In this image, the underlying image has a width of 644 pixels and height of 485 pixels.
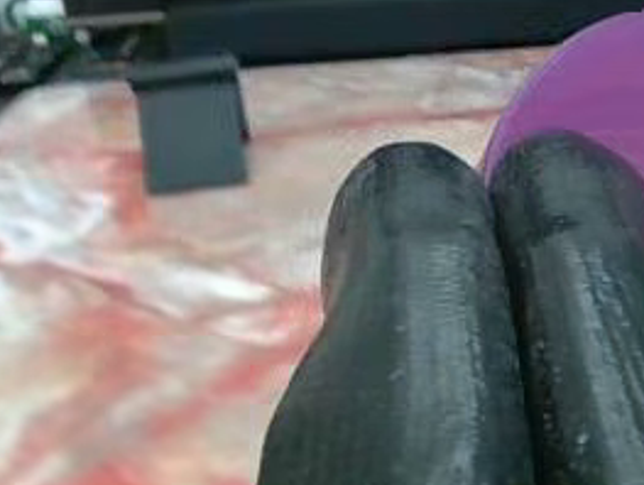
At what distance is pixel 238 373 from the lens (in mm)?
463

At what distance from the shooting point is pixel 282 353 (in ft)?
1.550

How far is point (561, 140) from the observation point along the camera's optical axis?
0.098 metres

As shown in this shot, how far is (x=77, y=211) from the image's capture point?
638mm

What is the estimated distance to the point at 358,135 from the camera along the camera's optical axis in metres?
0.704

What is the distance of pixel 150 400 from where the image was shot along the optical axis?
0.454m

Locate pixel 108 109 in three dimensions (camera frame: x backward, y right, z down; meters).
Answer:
(-0.814, -0.172, -0.110)

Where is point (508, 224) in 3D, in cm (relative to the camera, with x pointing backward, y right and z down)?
(-8.8, 1.7, -0.2)

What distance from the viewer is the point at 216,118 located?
2.111 feet

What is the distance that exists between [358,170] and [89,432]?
1.177 ft

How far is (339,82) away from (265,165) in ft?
0.573

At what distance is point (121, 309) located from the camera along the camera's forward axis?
0.525m

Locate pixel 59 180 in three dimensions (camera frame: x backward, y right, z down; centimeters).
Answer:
(-69.1, -17.8, -4.5)

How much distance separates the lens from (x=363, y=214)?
3.56 inches

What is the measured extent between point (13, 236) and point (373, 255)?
569 millimetres

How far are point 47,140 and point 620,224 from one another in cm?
72.6

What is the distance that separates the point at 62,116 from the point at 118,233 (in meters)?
0.242
